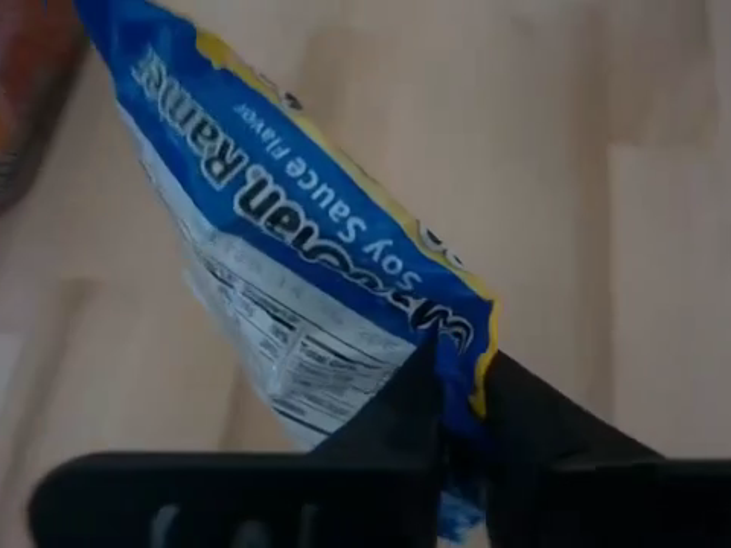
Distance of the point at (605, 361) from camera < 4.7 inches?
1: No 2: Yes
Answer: 1
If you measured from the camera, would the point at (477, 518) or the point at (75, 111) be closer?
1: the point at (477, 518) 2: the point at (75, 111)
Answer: 1
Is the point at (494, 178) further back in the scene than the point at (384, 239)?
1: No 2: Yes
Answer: 2
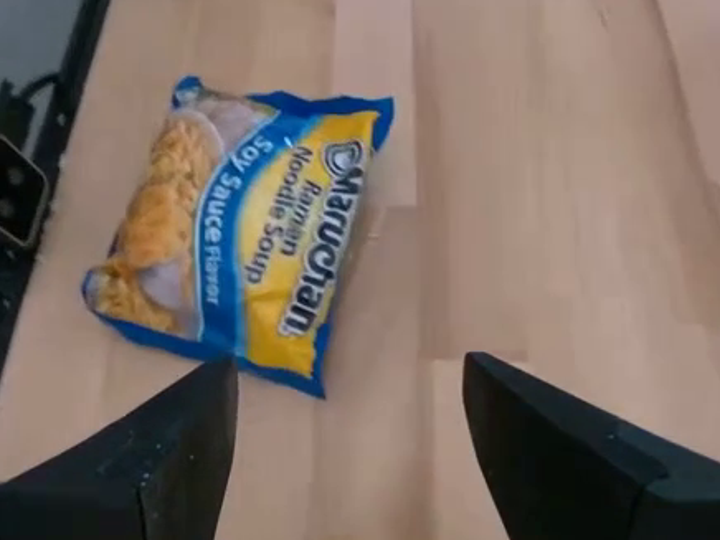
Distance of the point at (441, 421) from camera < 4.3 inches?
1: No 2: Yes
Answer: 1
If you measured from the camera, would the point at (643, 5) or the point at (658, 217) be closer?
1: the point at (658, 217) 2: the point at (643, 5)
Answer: 1
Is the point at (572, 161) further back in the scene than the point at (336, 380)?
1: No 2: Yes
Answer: 2
